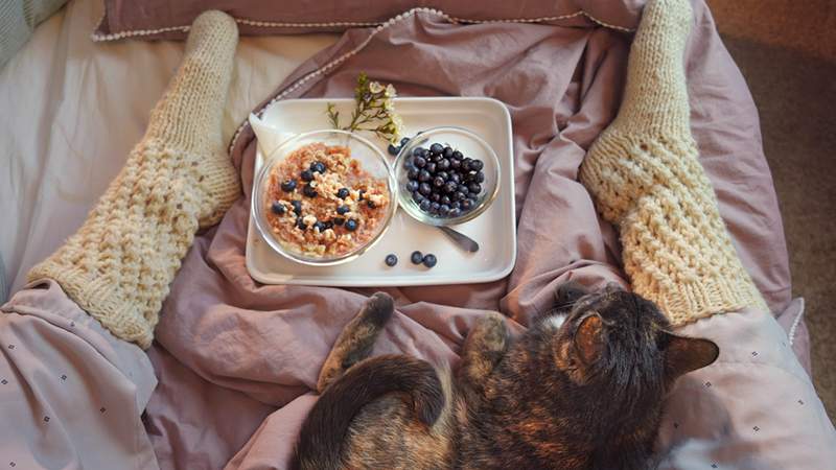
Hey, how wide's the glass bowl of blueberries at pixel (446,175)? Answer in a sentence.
The real-world width of the glass bowl of blueberries at pixel (446,175) is close to 11.4 cm.
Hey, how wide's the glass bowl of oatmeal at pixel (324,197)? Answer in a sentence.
The real-world width of the glass bowl of oatmeal at pixel (324,197) is close to 16.0 cm.
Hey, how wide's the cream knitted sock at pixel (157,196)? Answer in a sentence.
The real-world width of the cream knitted sock at pixel (157,196) is close to 12.1 cm.
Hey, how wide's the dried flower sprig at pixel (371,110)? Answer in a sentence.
The real-world width of the dried flower sprig at pixel (371,110) is close to 5.6 cm.
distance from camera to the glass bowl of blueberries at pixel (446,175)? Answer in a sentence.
Relative to the camera, the glass bowl of blueberries at pixel (446,175) sits at a depth of 112.6 cm.
